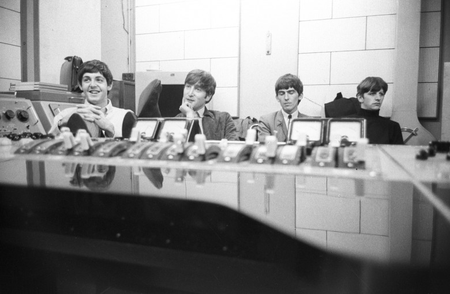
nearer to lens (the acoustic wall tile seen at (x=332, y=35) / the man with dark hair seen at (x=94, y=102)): the man with dark hair
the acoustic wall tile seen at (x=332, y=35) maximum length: 2 feet
